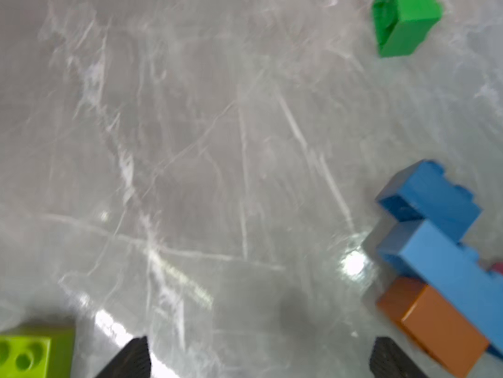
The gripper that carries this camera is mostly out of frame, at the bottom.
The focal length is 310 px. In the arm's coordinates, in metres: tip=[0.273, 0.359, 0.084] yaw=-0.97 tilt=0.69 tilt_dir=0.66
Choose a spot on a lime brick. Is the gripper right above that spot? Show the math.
Lime brick: at (24, 373)
Going straight down, the gripper lands at: (269, 313)
Error right in the picture ≈ -0.110 m
Error up in the picture ≈ -0.023 m
Picture right, in the arm's axes = (cos(yaw), sin(yaw)) = (cos(-0.97), sin(-0.97)) = (0.565, -0.825)
Picture up, in the arm's axes = (-sin(yaw), cos(yaw)) = (0.825, 0.565)
Move = error right × picture right + error up × picture up = -0.110 × (0.565, -0.825) + (-0.023) × (0.825, 0.565) = (-0.081, 0.078) m
New position = tip + move = (0.273, 0.359) + (-0.081, 0.078) = (0.192, 0.437) m
Distance to move = √((-0.081)² + 0.078²) = 0.112 m
Lined up (within 0.02 m)? 0.112 ≥ 0.02, so no
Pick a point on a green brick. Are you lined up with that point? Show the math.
Green brick: at (405, 8)
Going straight down, the gripper lands at: (269, 313)
Error right in the picture ≈ 0.068 m
Error up in the picture ≈ 0.139 m
Picture right, in the arm's axes = (cos(yaw), sin(yaw)) = (cos(-0.97), sin(-0.97)) = (0.565, -0.825)
Picture up, in the arm's axes = (-sin(yaw), cos(yaw)) = (0.825, 0.565)
Move = error right × picture right + error up × picture up = 0.068 × (0.565, -0.825) + 0.139 × (0.825, 0.565) = (0.153, 0.022) m
New position = tip + move = (0.273, 0.359) + (0.153, 0.022) = (0.426, 0.381) m
Distance to move = √(0.153² + 0.022²) = 0.155 m
Lined up (within 0.02 m)? 0.155 ≥ 0.02, so no
